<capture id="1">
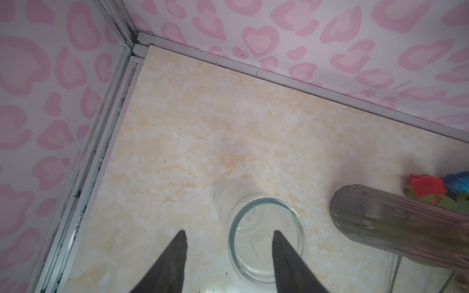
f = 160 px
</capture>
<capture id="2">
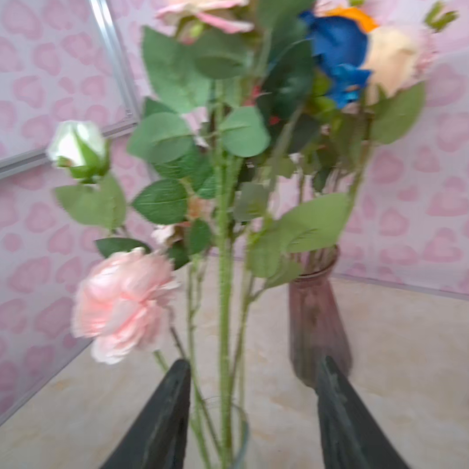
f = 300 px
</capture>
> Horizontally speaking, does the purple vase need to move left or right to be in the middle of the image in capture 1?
left
